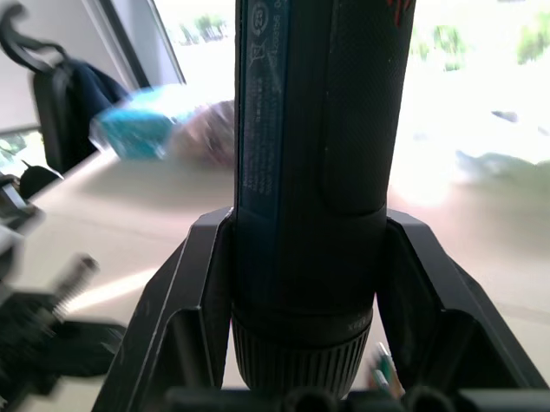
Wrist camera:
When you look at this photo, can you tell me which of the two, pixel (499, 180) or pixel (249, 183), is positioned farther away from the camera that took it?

pixel (499, 180)

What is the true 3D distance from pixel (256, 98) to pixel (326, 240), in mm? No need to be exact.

31

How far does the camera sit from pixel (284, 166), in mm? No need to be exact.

65

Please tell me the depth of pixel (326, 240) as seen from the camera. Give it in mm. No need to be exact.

69

